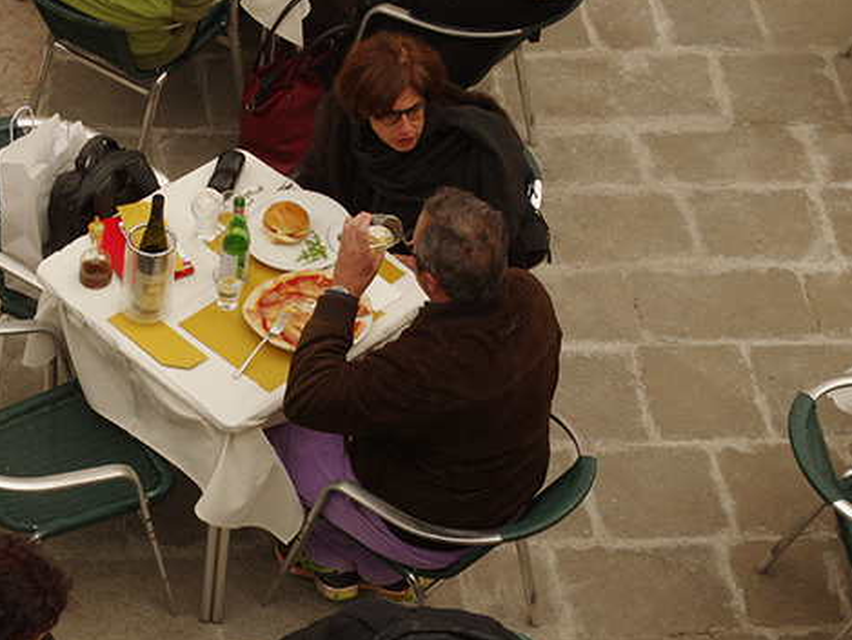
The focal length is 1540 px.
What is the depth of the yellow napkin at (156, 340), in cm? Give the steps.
Edges: (120, 312), (191, 368)
Real span ≈ 26.1 cm
Apparent span = √((191 − 120)² + (368 − 312)²) = 90 px
Depth = focal length × real span / apparent span = 1540 × 26.1 / 90 = 446.6 cm
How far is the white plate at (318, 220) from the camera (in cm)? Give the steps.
Edges: (246, 215), (348, 215)
Real span ≈ 31.9 cm
Apparent span = 348 − 246 = 102 px
Depth = focal length × real span / apparent span = 1540 × 31.9 / 102 = 481.6 cm
